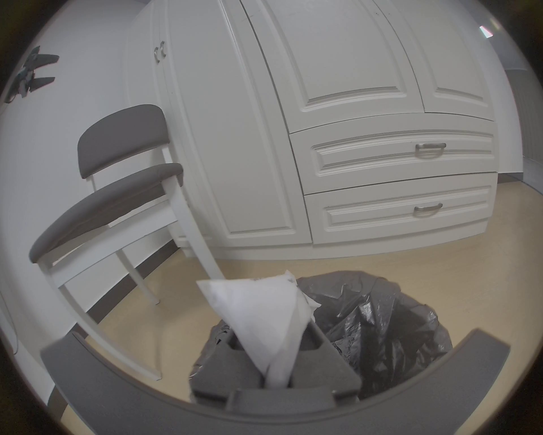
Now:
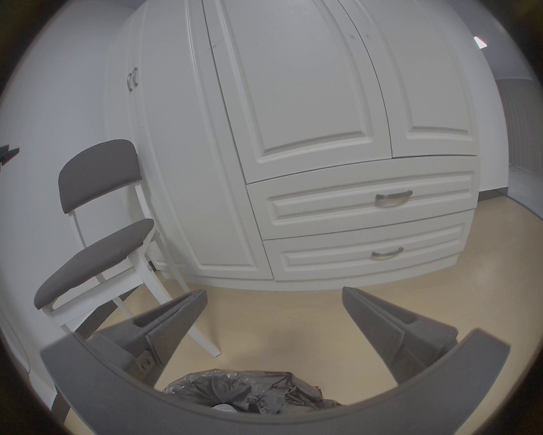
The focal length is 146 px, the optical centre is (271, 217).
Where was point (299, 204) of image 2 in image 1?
[344, 152]
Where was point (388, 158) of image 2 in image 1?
[421, 112]
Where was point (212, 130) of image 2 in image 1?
[253, 84]
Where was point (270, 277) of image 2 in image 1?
[308, 242]
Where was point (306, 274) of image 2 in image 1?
[347, 234]
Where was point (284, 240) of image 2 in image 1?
[328, 194]
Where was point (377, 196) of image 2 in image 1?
[417, 146]
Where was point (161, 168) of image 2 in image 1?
[192, 129]
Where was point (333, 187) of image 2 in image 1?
[376, 136]
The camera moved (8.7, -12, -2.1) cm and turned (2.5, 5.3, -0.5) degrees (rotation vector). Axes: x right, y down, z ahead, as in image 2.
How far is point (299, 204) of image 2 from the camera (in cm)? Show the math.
Same point in image 1: (344, 152)
Lens distortion: too large to triangulate
Depth by eye ≈ 39.5 cm
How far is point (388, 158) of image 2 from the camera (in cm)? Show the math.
Same point in image 1: (421, 112)
Lens distortion: too large to triangulate
Depth by eye ≈ 29.2 cm
